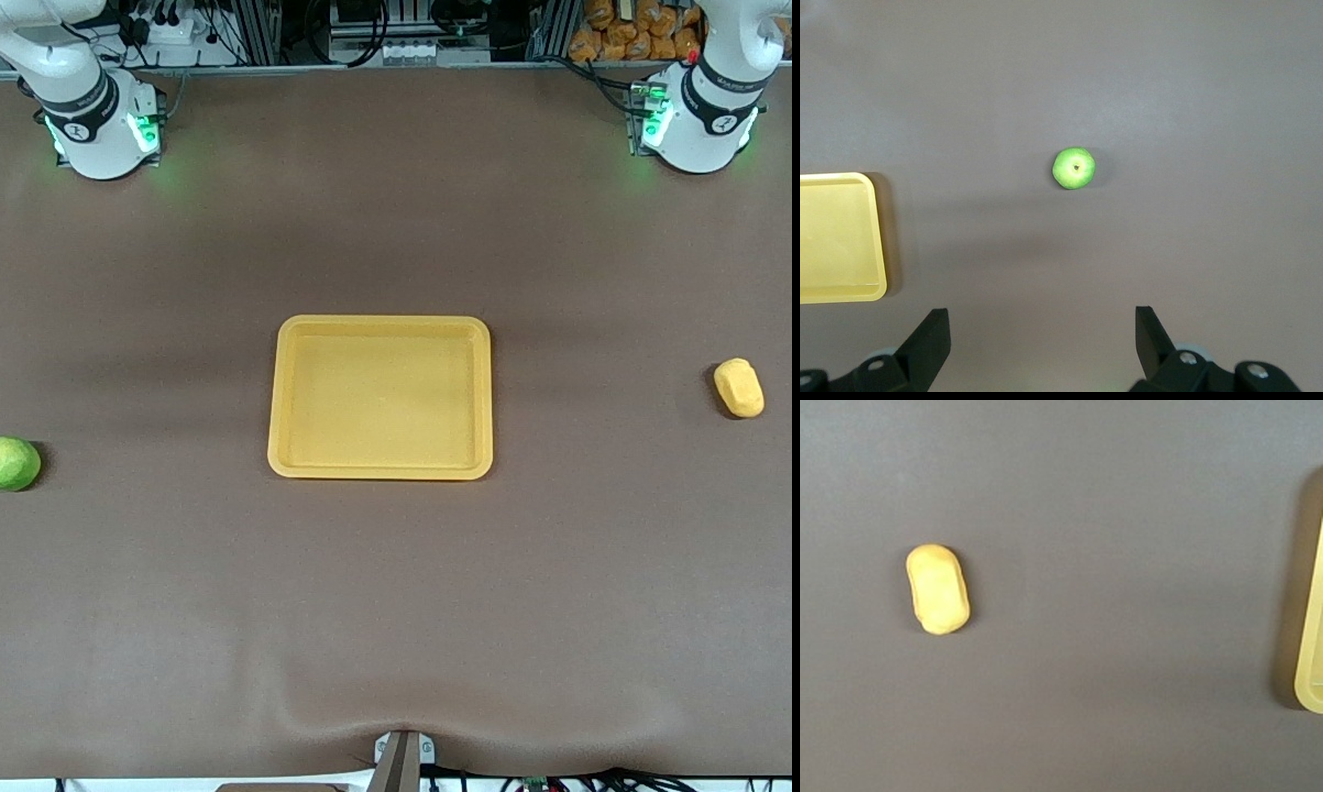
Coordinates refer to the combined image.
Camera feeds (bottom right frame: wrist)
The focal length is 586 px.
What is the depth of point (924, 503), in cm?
59.9
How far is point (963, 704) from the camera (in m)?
0.646
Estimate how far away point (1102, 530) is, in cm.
60.1
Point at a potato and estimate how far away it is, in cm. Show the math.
Position in the image: (937, 589)
Opposite edges: (929, 544), (947, 634)
Size in pixels = √((947 - 929)² + (634 - 544)²) = 92 px
Physical size ≈ 9.1 cm
Distance = focal length · physical size / size in pixels = 586 · 9.1 / 92 = 58.0 cm
